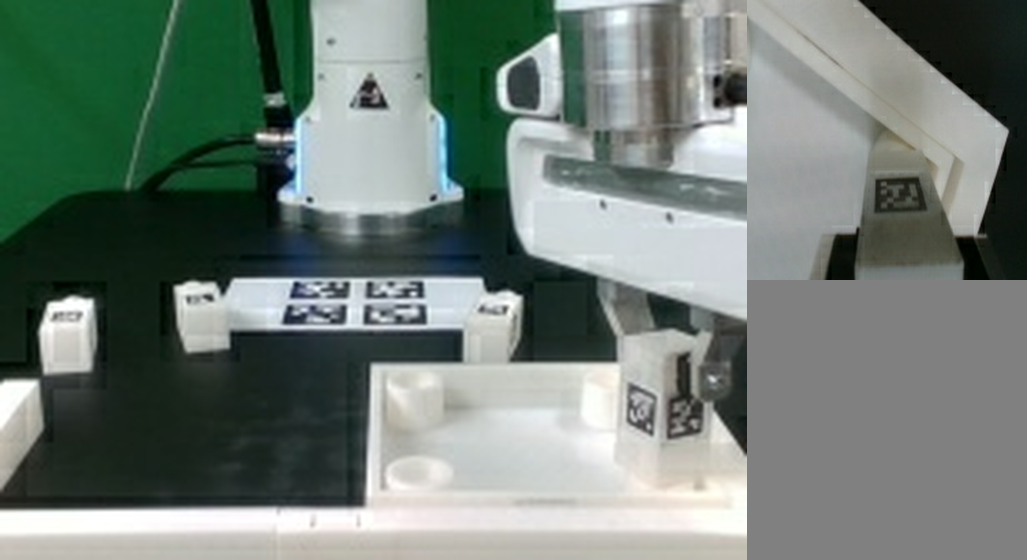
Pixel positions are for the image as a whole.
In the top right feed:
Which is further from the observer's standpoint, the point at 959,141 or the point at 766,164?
the point at 766,164

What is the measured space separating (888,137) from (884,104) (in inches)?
0.43

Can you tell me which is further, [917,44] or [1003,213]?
[1003,213]

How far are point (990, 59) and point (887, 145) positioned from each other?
0.269 ft

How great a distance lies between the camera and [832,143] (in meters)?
0.146

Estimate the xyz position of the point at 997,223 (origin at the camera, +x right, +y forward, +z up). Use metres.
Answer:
(0.084, 0.164, -0.036)

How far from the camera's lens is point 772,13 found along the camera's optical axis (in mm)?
106

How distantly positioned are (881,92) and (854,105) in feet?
0.109

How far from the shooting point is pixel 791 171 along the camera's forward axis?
0.147m

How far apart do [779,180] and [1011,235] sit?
17.2cm

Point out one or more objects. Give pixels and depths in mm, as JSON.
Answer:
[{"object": "leg", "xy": [903, 204], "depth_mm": 76}]

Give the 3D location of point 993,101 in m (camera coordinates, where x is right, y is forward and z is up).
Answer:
(0.074, 0.149, 0.015)

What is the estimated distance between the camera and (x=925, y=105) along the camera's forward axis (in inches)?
4.65

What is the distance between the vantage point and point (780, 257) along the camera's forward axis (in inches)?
6.17

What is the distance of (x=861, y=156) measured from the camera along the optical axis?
0.148 m

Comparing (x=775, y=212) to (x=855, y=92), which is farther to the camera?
(x=775, y=212)

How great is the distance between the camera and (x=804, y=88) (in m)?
0.139

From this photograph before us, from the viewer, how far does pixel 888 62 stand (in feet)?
0.370
